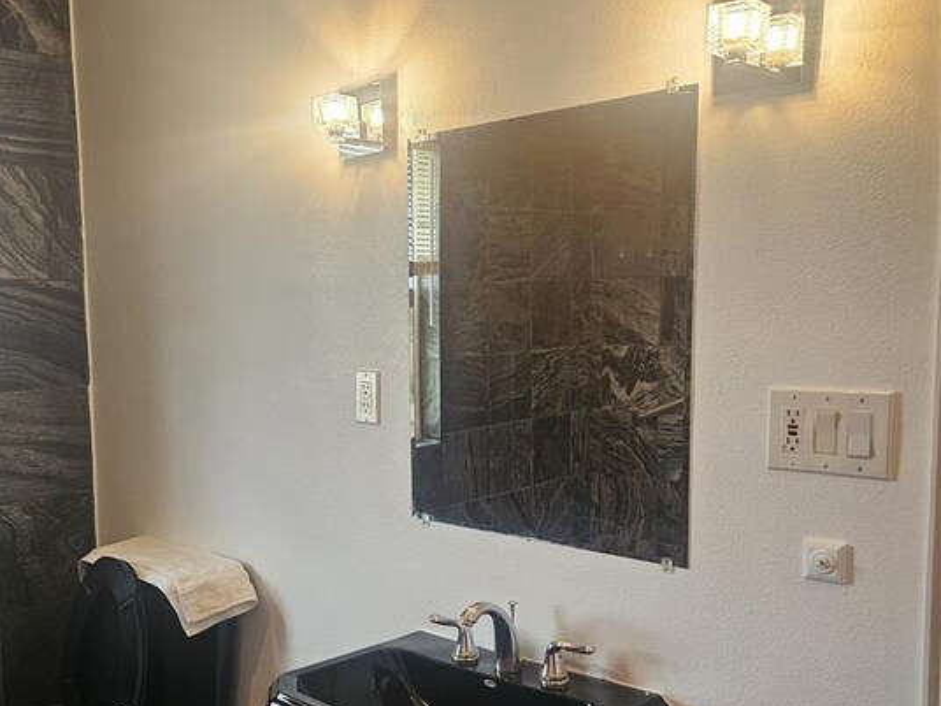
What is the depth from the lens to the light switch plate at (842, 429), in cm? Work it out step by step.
Edges: (767, 435), (899, 435)
Real size across the view ≈ 19.4 cm
Apparent size = 899 - 767 = 132 px
Focal length ≈ 990 px
Depth = focal length · real size / apparent size = 990 · 19.4 / 132 = 145.5 cm
